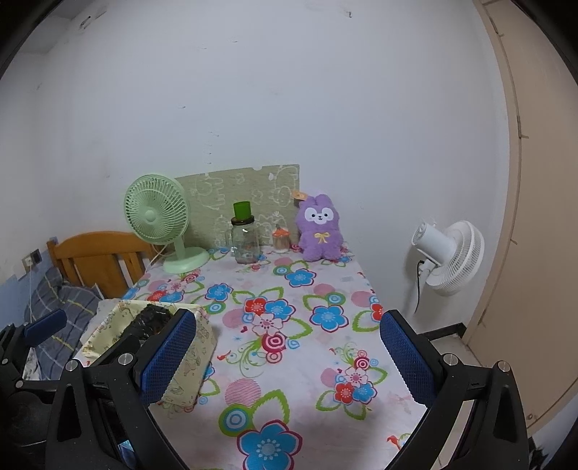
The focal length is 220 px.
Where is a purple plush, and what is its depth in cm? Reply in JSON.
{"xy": [318, 217], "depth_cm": 68.7}
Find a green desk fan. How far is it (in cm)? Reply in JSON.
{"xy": [155, 201], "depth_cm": 52.7}
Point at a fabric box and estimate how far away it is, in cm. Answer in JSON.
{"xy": [183, 389], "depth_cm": 24.3}
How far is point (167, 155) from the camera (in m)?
0.685
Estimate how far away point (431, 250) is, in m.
0.652
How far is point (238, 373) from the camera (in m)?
0.330
